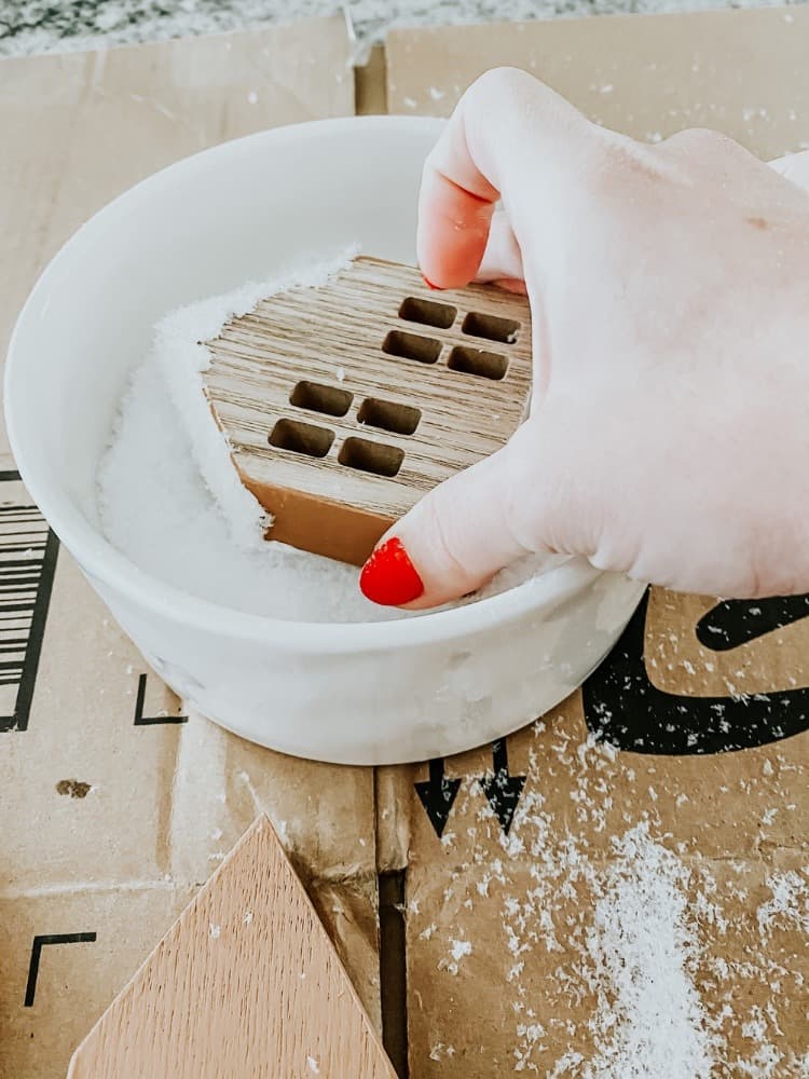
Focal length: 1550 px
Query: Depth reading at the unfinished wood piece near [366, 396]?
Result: 0.347 metres
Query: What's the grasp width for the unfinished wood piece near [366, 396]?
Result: 0.073 metres
